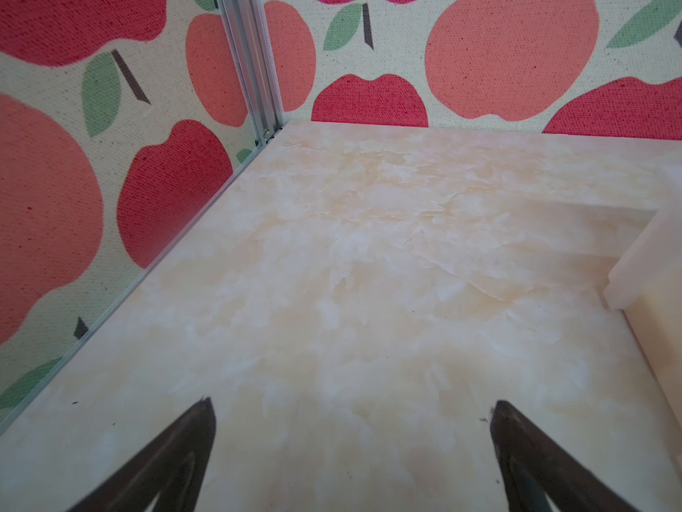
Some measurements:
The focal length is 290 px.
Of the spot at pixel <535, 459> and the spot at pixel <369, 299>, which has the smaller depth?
spot at pixel <535, 459>
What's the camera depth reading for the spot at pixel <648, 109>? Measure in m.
0.333
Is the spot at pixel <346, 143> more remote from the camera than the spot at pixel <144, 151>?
Yes
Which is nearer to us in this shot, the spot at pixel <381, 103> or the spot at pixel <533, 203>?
spot at pixel <533, 203>
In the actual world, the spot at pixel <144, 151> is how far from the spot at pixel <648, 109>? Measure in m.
0.581
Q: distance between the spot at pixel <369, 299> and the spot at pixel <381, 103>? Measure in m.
0.325
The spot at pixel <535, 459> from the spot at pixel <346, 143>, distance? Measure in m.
0.355
